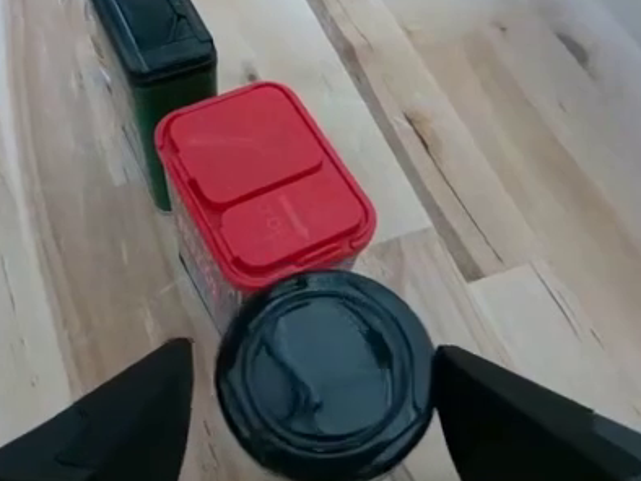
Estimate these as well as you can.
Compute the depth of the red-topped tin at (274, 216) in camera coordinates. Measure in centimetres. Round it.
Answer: 15 cm
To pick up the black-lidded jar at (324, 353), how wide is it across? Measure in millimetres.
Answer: 43 mm
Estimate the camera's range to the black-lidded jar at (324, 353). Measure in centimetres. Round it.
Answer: 10 cm
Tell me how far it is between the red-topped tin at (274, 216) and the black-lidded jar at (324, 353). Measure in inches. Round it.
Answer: 2 in
